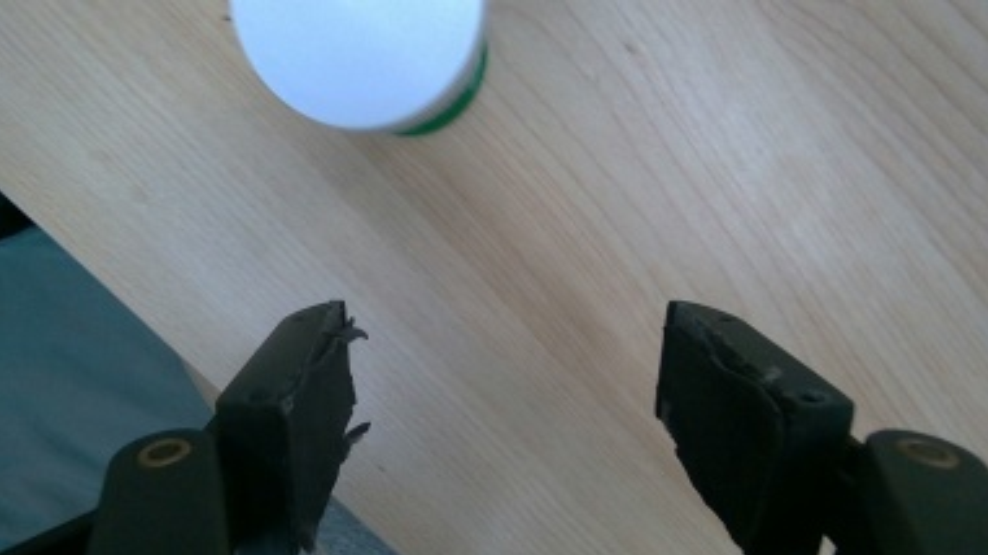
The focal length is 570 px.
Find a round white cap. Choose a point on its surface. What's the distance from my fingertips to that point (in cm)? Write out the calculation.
Where the fingertips would meet: pixel (505, 343), depth ≈ 11.2 cm
Round white cap: pixel (366, 60), depth ≈ 8.6 cm
Ahead = object depth - fingertip depth = 8.6 - 11.2 = -2.6 cm
Right of the fingertips ≈ -2.3 cm
Down from the fingertips ≈ -4.5 cm
Distance = √(ahead² + right² + down²) = √((-2.6)² + (-2.3)² + (-4.5)²) = 5.7 cm
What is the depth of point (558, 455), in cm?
16.5
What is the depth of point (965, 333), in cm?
14.8
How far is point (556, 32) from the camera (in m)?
0.134
